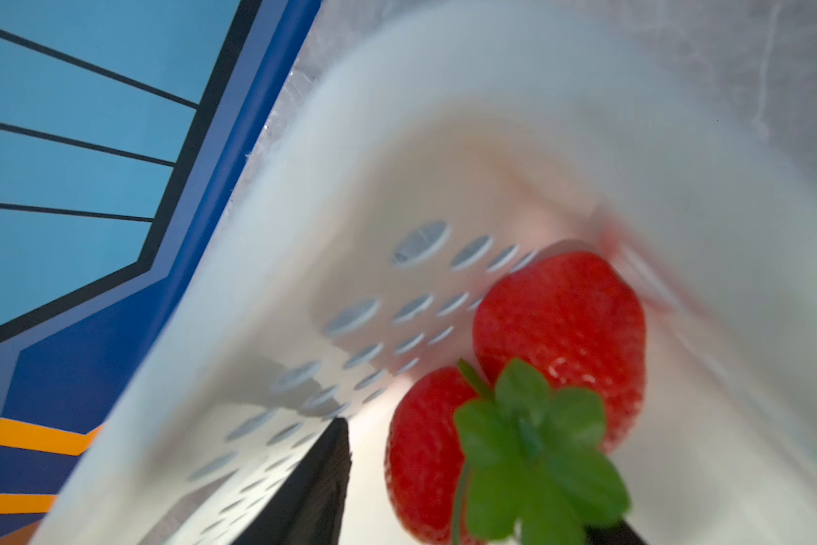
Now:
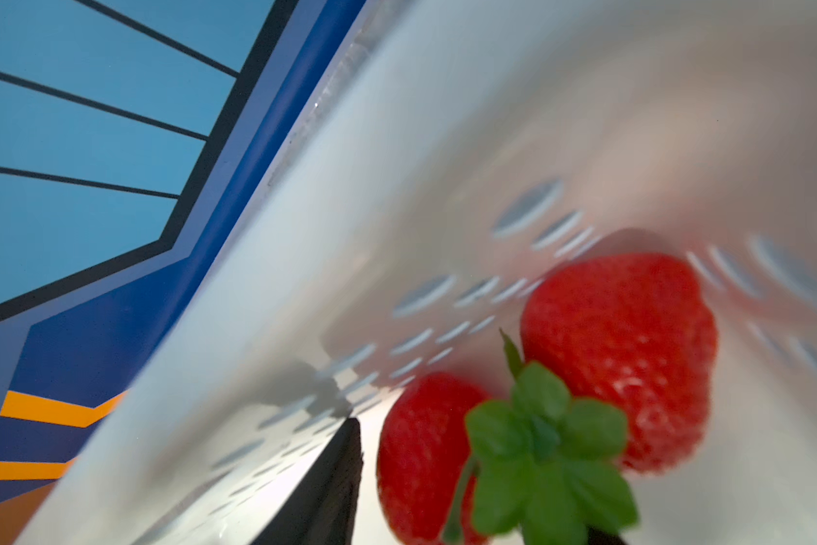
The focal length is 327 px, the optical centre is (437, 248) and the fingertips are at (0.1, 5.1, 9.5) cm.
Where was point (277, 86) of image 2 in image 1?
[236, 113]
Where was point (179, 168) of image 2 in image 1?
[150, 193]
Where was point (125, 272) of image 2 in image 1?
[109, 293]
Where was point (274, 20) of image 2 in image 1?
[225, 57]
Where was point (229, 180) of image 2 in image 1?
[199, 201]
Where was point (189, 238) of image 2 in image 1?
[166, 258]
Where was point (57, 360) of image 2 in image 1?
[47, 385]
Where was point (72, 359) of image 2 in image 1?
[62, 384]
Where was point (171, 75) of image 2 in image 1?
[136, 111]
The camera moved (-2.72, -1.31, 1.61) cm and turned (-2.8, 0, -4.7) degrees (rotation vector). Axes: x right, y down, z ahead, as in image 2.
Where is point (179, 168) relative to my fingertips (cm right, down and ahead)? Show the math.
In image 1: (150, 193)
Lens distortion: small
Corrected for the turn = (150, 193) rotated by (2.8, 0, 4.7) degrees = (153, 153)
Disparity in x = 153 − 179 = -26 px
Pixels from centre = 153 − 437 = -284 px
Depth = (focal length × move right − pixels from centre × move ahead) ÷ disparity = (327 × (-2.72) − (-284) × 1.61) ÷ (-26) = (-889.44 − (-457.24)) ÷ (-26) = -432.2 ÷ (-26) = 16.6 cm
Right of the camera ≈ -13.1 cm
Down from the camera ≈ -3.8 cm
Offset = (right, down, depth) − fingertips = (-13.1, -3.8, 16.6) − (0.1, 5.1, 9.5) = (-13.2, -8.9, 7.1) cm
Would the fingertips close on that exact spot? no
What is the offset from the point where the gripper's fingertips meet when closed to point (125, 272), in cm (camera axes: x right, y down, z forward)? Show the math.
In image 1: (109, 293)
Lens distortion: small, but non-square pixels can throw off triangulation
Depth ≈ 19.0 cm
Right of the camera = (x − centre x) × depth ÷ focal length = (125 − 437) × 19.0 ÷ 327 = -18.1 cm
Down from the camera = (y − centre y) × depth ÷ focal length = (272 − 248) × 19.0 ÷ 327 = 1.4 cm
Offset = (right, down, depth) − fingertips = (-18.1, 1.4, 19.0) − (0.1, 5.1, 9.5) = (-18.2, -3.7, 9.5) cm
Would the fingertips close on that exact spot? no
